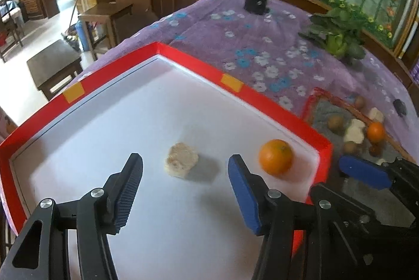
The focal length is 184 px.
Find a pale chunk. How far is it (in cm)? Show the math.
Pixel: (181, 164)
Edge pixels: (170, 175), (189, 146)
Size in pixels = √((189 - 170)² + (175 - 146)²) = 35 px
Actual size ≈ 2.9 cm
Distance from the camera = focal length · actual size / size in pixels = 184 · 2.9 / 35 = 15.2 cm
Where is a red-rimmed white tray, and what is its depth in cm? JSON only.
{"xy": [249, 91], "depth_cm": 19.4}
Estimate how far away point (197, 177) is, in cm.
15.3
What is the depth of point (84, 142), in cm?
16.9
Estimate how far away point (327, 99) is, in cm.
22.0
